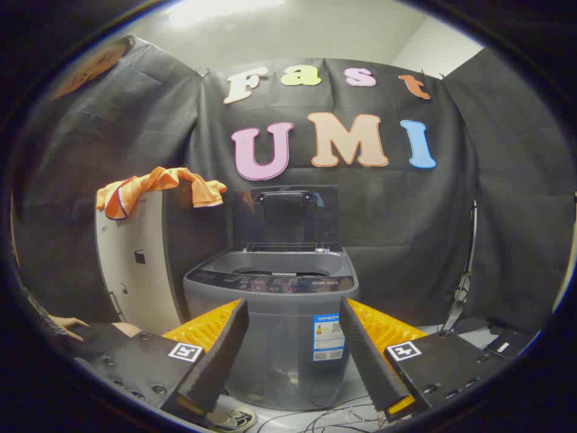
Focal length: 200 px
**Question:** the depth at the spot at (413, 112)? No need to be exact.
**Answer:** The distance from the camera to the spot at (413, 112) is 70 cm.

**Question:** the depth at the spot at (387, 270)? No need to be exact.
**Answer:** The distance from the camera to the spot at (387, 270) is 74 cm.

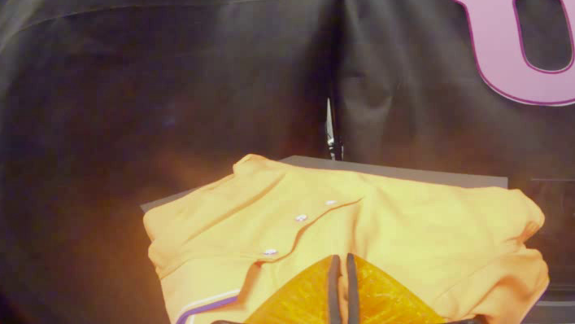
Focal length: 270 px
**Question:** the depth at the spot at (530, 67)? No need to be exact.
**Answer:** The distance from the camera to the spot at (530, 67) is 29 cm.

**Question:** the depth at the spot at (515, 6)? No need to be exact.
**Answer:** The distance from the camera to the spot at (515, 6) is 25 cm.

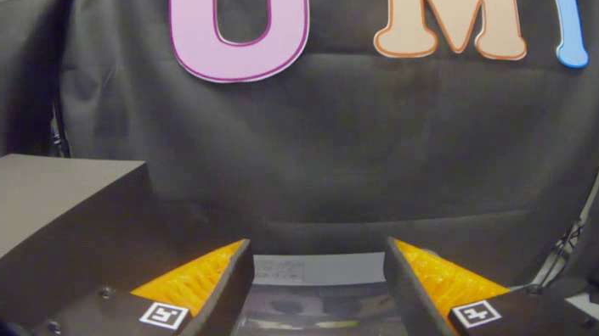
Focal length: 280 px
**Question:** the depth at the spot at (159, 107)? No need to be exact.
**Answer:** The distance from the camera to the spot at (159, 107) is 49 cm.

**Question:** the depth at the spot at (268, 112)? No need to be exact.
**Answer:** The distance from the camera to the spot at (268, 112) is 47 cm.

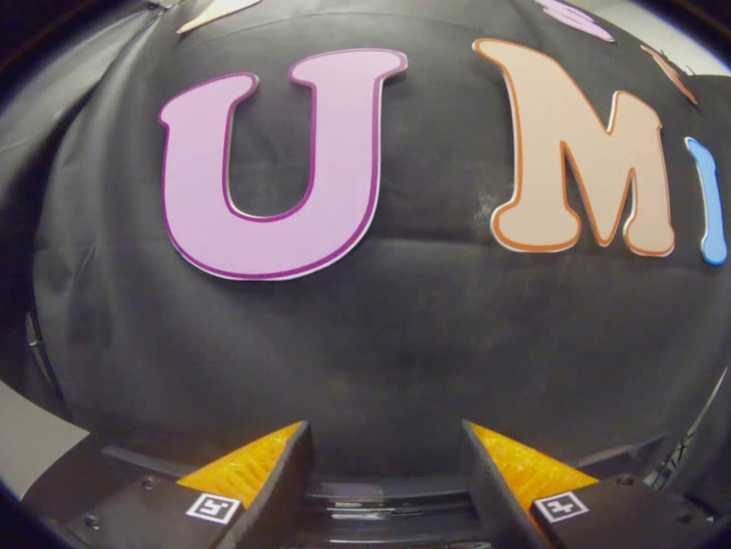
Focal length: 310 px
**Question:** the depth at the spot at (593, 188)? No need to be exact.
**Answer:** The distance from the camera to the spot at (593, 188) is 25 cm.

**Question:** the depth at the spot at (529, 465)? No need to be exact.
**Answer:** The distance from the camera to the spot at (529, 465) is 8 cm.

